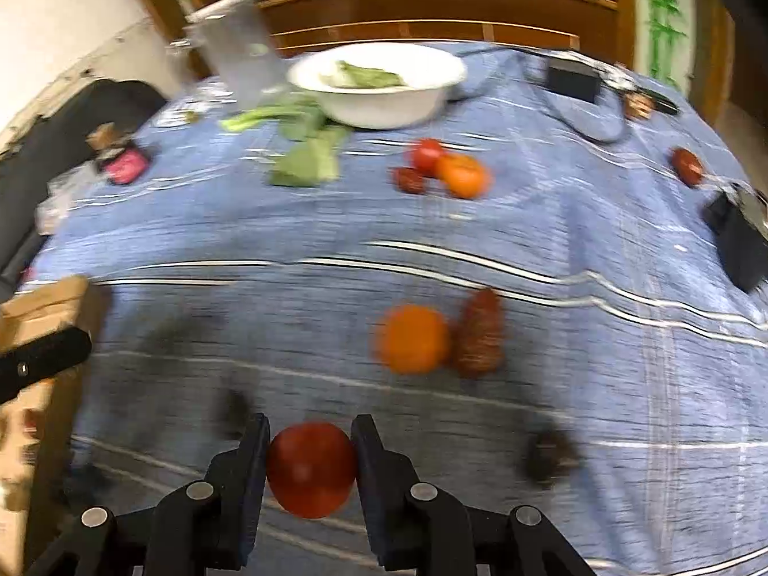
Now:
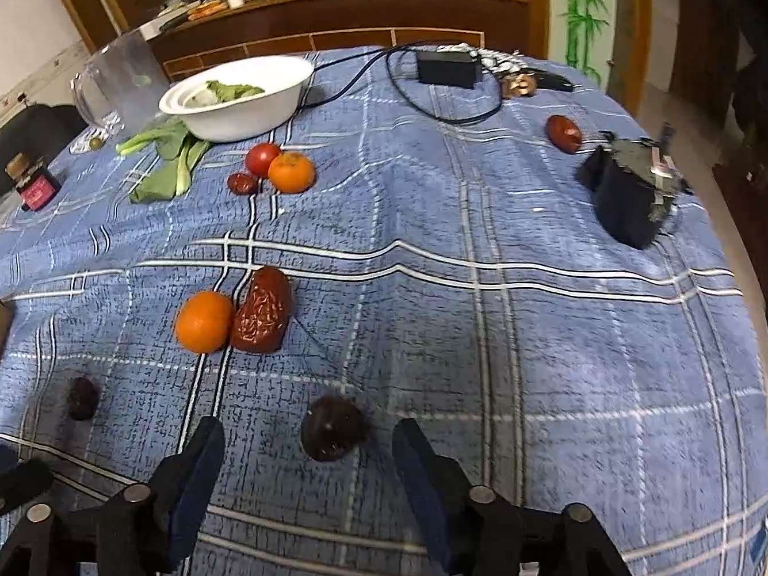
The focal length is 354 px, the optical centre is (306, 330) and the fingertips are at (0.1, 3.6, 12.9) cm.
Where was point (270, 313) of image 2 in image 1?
[496, 338]
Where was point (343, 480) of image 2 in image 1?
[552, 505]
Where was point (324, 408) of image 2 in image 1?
[558, 442]
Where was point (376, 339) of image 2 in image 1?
[578, 369]
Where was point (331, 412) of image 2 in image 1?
[564, 446]
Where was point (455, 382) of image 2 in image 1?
[632, 413]
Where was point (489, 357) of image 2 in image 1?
[654, 390]
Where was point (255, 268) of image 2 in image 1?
[449, 280]
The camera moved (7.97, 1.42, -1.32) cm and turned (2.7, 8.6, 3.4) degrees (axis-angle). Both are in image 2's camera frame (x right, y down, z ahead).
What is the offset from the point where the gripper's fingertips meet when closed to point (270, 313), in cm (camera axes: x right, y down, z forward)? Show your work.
Match in image 1: (496, 338)
Lens distortion: too large to triangulate
Depth ≈ 16.7 cm
Right of the camera = (x - centre x) × depth / focal length = (270 - 306) × 16.7 / 354 = -1.7 cm
Down from the camera = (y - centre y) × depth / focal length = (313 - 330) × 16.7 / 354 = -0.8 cm
Offset = (right, down, depth) - fingertips = (-1.7, -0.8, 16.7) - (0.1, 3.6, 12.9) = (-1.8, -4.4, 3.8) cm
Is that point where the fingertips would close? no
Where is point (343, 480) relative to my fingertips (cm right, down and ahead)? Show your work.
Match in image 1: (552, 505)
Lens distortion: too large to triangulate
Depth ≈ 14.0 cm
Right of the camera ≈ 1.6 cm
Down from the camera ≈ 6.3 cm
Offset = (right, down, depth) - fingertips = (1.6, 6.3, 14.0) - (0.1, 3.6, 12.9) = (1.5, 2.7, 1.1) cm
Is that point where the fingertips would close? no
